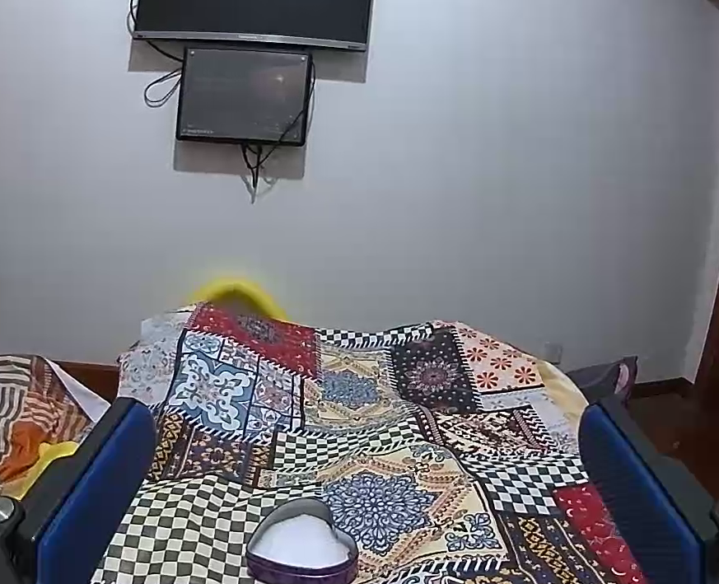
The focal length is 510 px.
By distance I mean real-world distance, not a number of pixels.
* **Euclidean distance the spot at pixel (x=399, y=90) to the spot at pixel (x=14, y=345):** 5.4 feet
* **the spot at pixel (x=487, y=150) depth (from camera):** 5.4 feet
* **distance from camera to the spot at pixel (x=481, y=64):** 5.1 feet
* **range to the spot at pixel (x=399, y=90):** 5.1 feet
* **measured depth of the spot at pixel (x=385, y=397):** 2.9 feet
